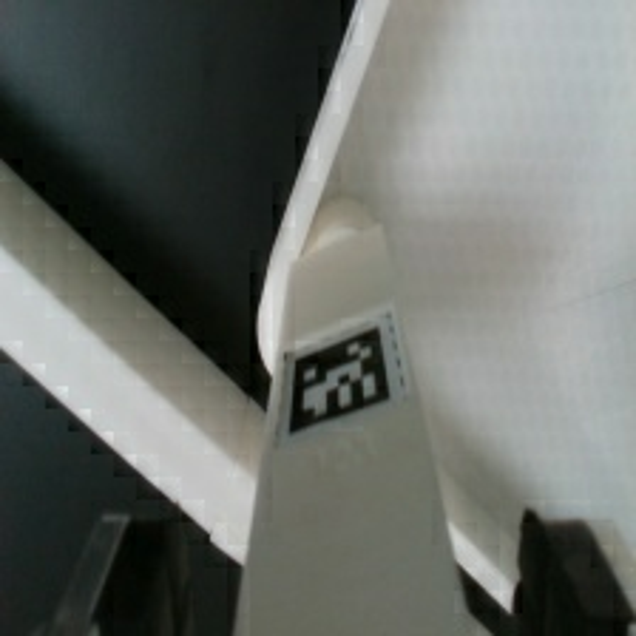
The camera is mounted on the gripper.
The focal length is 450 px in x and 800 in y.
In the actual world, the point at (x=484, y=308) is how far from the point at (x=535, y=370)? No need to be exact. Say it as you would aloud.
Three centimetres
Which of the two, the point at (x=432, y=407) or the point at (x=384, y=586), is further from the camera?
The point at (x=432, y=407)
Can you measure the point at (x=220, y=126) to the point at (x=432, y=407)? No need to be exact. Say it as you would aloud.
Ten centimetres
